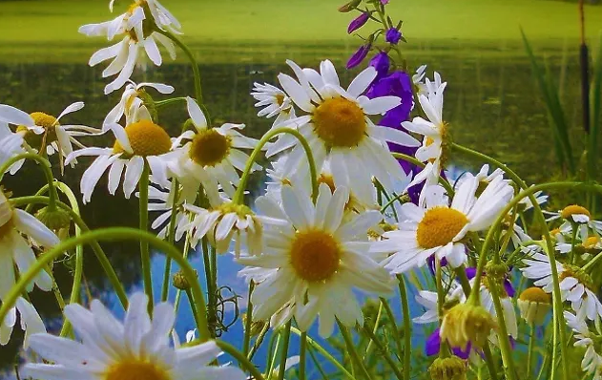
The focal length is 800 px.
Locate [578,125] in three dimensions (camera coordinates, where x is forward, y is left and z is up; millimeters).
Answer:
(2428, -860, 199)

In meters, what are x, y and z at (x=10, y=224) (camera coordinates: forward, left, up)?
(0.28, 0.10, -0.01)

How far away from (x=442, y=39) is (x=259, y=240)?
3476 millimetres

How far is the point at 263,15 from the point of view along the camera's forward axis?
4211 mm

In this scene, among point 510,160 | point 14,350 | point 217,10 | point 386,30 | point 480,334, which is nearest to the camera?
point 480,334

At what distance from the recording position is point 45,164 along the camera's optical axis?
263mm

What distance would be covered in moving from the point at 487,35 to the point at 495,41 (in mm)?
108

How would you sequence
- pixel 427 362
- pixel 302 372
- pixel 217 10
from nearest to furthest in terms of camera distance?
pixel 302 372 < pixel 427 362 < pixel 217 10

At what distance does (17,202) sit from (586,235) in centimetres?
59

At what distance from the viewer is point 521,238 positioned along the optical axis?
0.50 m

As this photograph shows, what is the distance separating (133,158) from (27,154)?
16 centimetres

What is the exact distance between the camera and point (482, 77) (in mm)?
2756

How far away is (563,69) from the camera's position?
2925 mm

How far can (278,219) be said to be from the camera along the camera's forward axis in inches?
11.0

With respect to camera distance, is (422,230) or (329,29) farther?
(329,29)

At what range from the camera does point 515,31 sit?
144 inches

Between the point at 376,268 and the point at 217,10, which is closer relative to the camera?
the point at 376,268

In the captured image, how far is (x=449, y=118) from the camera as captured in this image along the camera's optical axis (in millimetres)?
1942

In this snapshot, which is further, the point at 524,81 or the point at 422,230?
the point at 524,81

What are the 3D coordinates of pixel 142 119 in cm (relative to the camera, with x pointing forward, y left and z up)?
(39, 8, 3)

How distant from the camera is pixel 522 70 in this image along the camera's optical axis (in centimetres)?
293

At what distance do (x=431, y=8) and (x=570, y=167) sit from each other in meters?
3.45
